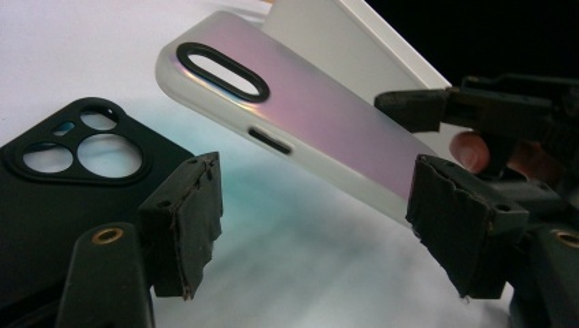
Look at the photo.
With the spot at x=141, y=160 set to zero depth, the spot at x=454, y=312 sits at 0.088 m.
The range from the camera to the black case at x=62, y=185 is 0.128 m.
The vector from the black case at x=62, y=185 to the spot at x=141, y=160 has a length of 0.038 m.
